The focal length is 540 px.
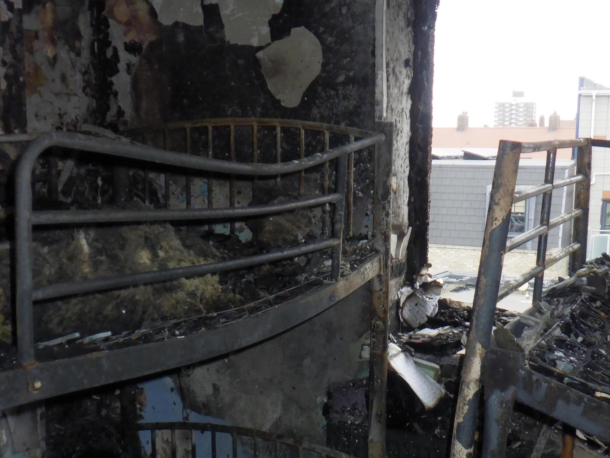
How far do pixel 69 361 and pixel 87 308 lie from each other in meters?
0.48

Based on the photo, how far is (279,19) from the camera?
271 cm

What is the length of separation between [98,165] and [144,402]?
1316 millimetres

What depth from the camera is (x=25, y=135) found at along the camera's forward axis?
1693 mm

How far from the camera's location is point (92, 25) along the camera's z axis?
116 inches

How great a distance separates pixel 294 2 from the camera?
268 cm

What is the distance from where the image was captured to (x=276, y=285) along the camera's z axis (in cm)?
220

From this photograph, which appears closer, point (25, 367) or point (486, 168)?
point (25, 367)

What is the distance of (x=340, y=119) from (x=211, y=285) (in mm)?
1085

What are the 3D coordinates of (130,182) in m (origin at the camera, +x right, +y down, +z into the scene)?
(-0.93, -0.25, 3.00)

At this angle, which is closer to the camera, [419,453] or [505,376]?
[505,376]

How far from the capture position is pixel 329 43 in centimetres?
264

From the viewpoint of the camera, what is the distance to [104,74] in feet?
9.71

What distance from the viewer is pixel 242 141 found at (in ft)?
9.35

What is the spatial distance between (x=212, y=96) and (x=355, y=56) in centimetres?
79

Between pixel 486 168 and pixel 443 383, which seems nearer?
pixel 443 383

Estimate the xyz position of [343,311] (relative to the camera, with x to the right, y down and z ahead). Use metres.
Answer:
(0.20, 0.42, 2.74)

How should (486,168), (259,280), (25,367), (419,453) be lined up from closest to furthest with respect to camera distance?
1. (25,367)
2. (259,280)
3. (419,453)
4. (486,168)

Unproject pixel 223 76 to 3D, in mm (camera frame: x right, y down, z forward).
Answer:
(-415, -785, 2843)

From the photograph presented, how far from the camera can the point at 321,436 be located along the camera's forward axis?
114 inches

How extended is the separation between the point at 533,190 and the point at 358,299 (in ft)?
3.34

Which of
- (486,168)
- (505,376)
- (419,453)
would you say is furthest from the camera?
(486,168)

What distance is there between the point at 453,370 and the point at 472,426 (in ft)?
2.86
